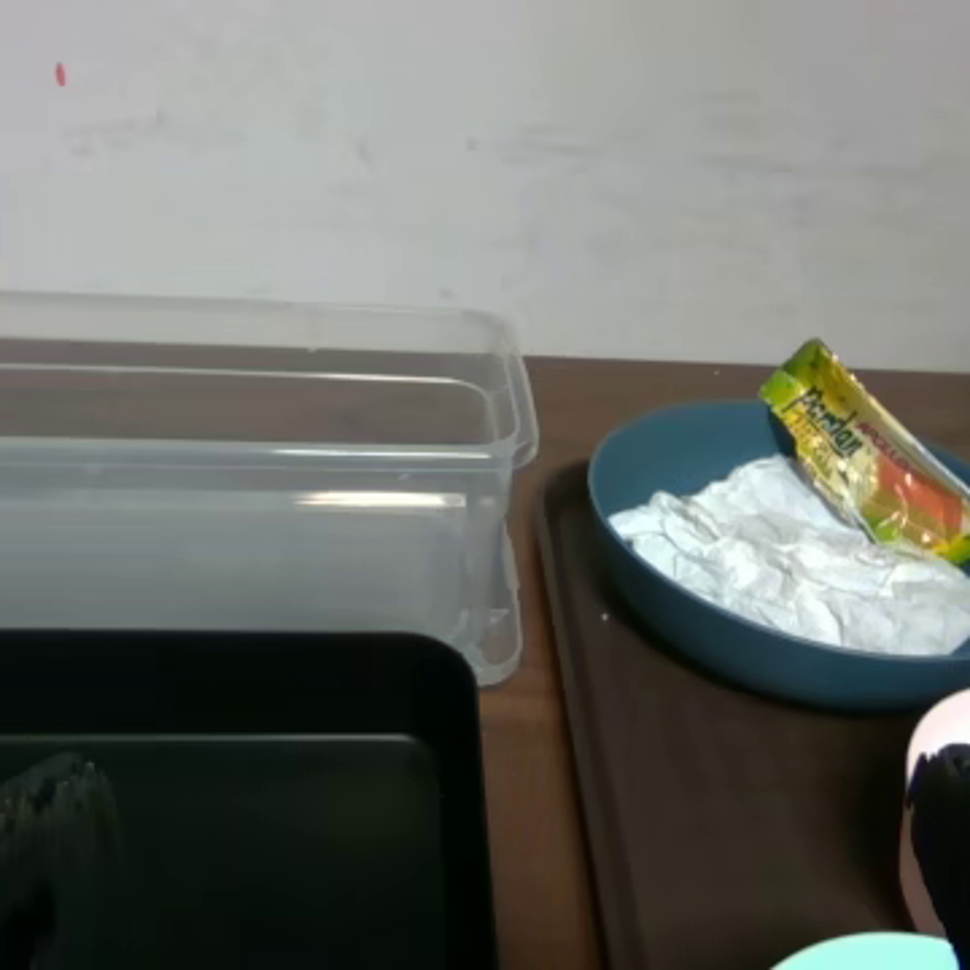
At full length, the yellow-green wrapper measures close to thirteen centimetres.
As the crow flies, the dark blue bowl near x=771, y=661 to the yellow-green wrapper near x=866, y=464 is sixteen centimetres.
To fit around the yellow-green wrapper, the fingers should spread five centimetres.
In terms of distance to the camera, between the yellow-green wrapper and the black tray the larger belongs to the yellow-green wrapper.
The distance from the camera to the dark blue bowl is thirty-two centimetres.
